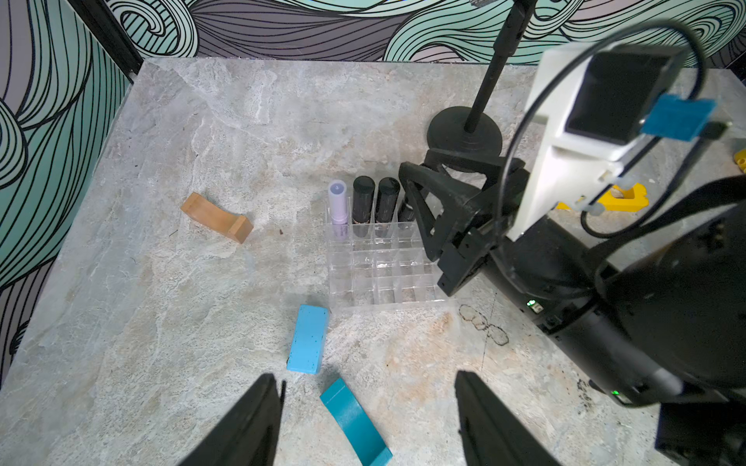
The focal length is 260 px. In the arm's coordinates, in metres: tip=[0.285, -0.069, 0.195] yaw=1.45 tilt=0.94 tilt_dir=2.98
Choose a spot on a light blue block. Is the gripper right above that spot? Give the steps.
Light blue block: at (307, 350)
Where the gripper would land: (357, 381)
Error right in the picture ≈ -0.048 m
Error up in the picture ≈ 0.024 m
Picture right, in the arm's axes = (cos(yaw), sin(yaw)) = (cos(1.45), sin(1.45)) = (0.121, 0.993)
Picture up, in the arm's axes = (-sin(yaw), cos(yaw)) = (-0.993, 0.121)
Move = error right × picture right + error up × picture up = -0.048 × (0.121, 0.993) + 0.024 × (-0.993, 0.121) = (-0.030, -0.045) m
New position = tip + move = (0.285, -0.069) + (-0.030, -0.045) = (0.255, -0.114) m
Distance to move = √((-0.030)² + (-0.045)²) = 0.054 m
Lined up (within 0.02 m)? 0.054 ≥ 0.02, so no
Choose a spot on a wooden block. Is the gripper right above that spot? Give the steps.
Wooden block: at (231, 225)
Where the gripper would land: (357, 381)
Error right in the picture ≈ -0.154 m
Error up in the picture ≈ 0.155 m
Picture right, in the arm's axes = (cos(yaw), sin(yaw)) = (cos(1.45), sin(1.45)) = (0.121, 0.993)
Picture up, in the arm's axes = (-sin(yaw), cos(yaw)) = (-0.993, 0.121)
Move = error right × picture right + error up × picture up = -0.154 × (0.121, 0.993) + 0.155 × (-0.993, 0.121) = (-0.173, -0.134) m
New position = tip + move = (0.285, -0.069) + (-0.173, -0.134) = (0.112, -0.203) m
Distance to move = √((-0.173)² + (-0.134)²) = 0.219 m
Lined up (within 0.02 m)? 0.219 ≥ 0.02, so no
